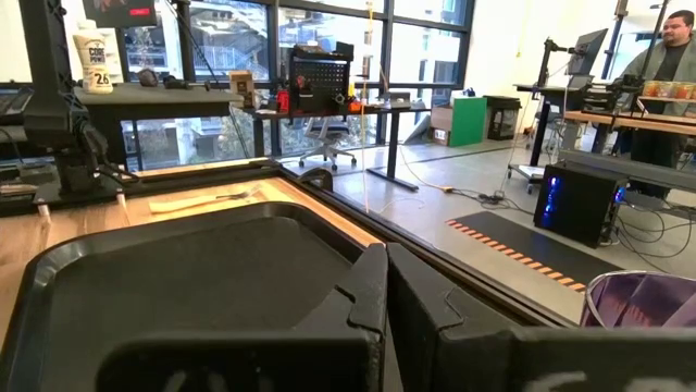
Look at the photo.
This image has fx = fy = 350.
**Question:** Looking at the image, does the tray at (235, 270) sit to the right of the end effector?
**Answer:** No.

**Question:** Forward gap along the gripper's pointing direction between gripper tips and the tray at (235, 270) (mm)?
**Answer:** 283

